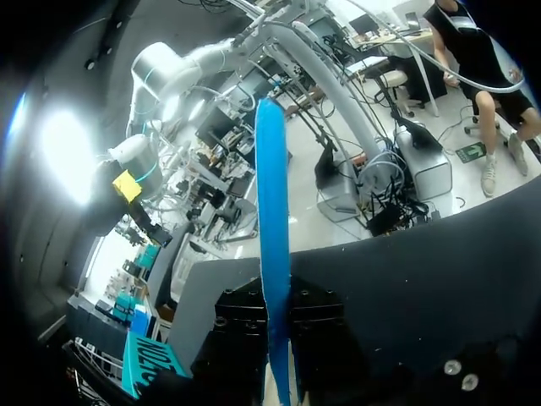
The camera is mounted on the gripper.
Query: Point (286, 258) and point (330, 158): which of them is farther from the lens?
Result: point (330, 158)
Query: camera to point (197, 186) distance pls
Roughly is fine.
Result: 3104 millimetres
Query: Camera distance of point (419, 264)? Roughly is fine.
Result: 138 millimetres
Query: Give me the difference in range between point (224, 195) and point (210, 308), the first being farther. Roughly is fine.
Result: 2006 millimetres
